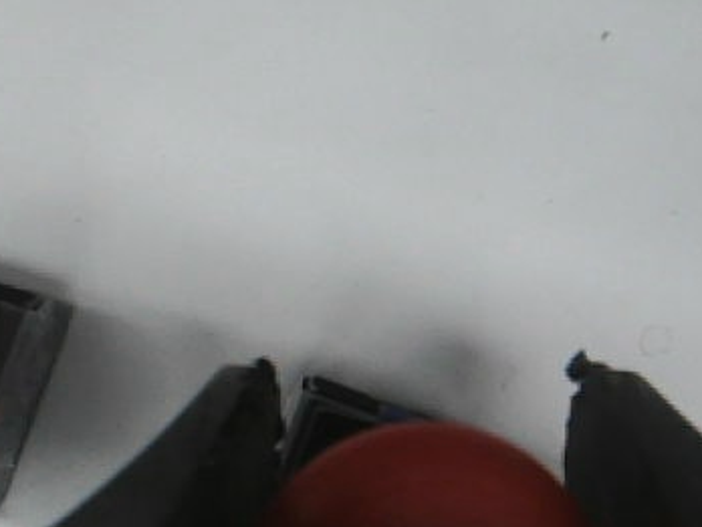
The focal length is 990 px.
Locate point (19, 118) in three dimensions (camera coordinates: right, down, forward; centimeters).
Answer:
(-5.9, -2.6, 18.1)

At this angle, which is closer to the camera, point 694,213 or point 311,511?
point 311,511

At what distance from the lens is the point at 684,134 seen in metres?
0.181

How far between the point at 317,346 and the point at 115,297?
0.036m

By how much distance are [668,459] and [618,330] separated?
8.0 cm

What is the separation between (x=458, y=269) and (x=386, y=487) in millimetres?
81

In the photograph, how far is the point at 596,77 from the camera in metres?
0.183

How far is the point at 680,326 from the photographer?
0.578 ft

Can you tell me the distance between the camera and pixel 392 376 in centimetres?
17.5

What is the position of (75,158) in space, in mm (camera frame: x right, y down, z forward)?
(-49, -19, 180)

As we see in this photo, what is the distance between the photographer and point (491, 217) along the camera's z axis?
0.179 meters

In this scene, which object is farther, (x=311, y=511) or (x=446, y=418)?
(x=446, y=418)

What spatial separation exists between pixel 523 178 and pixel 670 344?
1.57 inches

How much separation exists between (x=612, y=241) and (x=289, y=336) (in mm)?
61

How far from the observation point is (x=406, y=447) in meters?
0.104

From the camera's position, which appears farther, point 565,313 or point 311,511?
point 565,313

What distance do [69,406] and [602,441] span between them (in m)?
0.097

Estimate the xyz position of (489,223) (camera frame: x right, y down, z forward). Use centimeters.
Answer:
(2.5, -0.7, 17.9)

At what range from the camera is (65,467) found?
173mm

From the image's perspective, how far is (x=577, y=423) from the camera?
0.419ft

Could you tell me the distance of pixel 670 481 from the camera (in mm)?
94
